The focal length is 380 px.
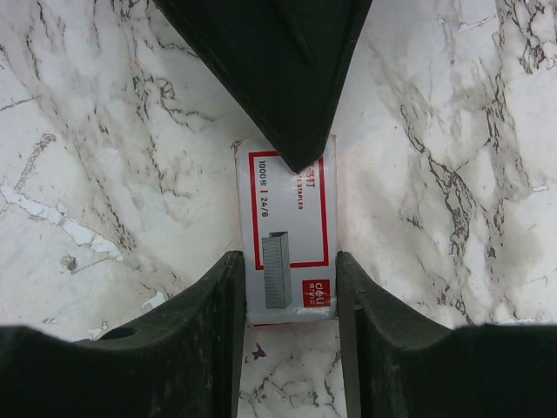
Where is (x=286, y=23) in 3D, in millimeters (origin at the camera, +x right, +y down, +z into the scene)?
(2, -47, 95)

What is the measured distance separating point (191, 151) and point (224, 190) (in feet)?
0.067

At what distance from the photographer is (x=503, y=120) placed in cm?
15.1

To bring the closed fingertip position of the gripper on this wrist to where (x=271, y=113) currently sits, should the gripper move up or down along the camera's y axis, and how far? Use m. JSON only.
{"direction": "up", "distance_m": 0.047}

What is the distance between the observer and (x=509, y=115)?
0.151 metres

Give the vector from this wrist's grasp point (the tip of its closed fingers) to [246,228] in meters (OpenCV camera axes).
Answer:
(-0.017, -0.012, -0.010)

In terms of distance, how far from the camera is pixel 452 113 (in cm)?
15.2

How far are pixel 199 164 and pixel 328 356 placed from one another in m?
0.096

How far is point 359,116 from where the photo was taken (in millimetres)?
152

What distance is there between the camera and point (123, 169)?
0.509 ft

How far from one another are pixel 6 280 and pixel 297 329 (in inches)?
4.67

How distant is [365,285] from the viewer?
0.334 ft

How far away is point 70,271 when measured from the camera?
0.157 metres

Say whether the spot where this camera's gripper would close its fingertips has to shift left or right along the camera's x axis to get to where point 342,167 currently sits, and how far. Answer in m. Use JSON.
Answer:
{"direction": "right", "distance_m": 0.021}

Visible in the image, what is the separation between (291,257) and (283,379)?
0.186ft

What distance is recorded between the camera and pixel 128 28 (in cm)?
15.3

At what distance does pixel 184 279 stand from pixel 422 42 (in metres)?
0.138

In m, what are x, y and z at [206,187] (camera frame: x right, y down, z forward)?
(-0.029, -0.009, 0.155)

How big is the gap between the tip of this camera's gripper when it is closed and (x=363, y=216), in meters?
0.034

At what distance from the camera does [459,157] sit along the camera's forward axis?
0.499ft

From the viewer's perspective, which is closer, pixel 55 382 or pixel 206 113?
pixel 55 382

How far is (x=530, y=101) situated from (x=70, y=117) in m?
0.188

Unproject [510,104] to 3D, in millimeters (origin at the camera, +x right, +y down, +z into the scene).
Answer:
(97, -44, 151)

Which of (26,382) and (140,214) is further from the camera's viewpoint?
(140,214)

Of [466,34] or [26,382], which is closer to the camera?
[26,382]
